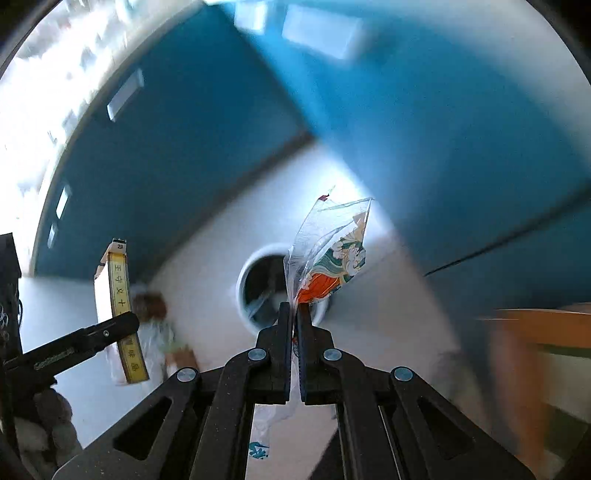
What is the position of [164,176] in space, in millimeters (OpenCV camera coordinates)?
(-446, -253, 668)

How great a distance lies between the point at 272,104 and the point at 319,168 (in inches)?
12.91

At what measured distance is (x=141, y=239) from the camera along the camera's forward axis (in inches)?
33.91

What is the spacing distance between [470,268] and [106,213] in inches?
40.03

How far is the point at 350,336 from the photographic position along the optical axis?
72.4 cm

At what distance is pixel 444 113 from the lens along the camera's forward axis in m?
0.118

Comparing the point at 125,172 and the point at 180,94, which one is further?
the point at 125,172

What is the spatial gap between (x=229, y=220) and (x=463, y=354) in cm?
109.0

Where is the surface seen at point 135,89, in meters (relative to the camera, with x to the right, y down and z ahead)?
(-0.395, -0.400, 0.356)

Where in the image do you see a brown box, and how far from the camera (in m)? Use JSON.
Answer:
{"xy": [181, 356], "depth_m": 0.854}

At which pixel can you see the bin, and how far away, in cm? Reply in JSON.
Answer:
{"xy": [259, 292], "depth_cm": 64.2}

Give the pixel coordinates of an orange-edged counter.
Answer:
(536,325)

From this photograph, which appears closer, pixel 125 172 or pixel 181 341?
pixel 125 172

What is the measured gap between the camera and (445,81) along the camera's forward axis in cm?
9.0

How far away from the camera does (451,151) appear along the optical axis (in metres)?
0.145

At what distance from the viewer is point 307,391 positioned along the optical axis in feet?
0.218

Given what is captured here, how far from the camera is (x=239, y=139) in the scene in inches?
28.00

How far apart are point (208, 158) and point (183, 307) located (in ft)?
2.440

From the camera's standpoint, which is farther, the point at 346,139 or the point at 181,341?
the point at 181,341

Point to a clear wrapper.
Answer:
(329, 255)

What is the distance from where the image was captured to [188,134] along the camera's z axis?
0.583m
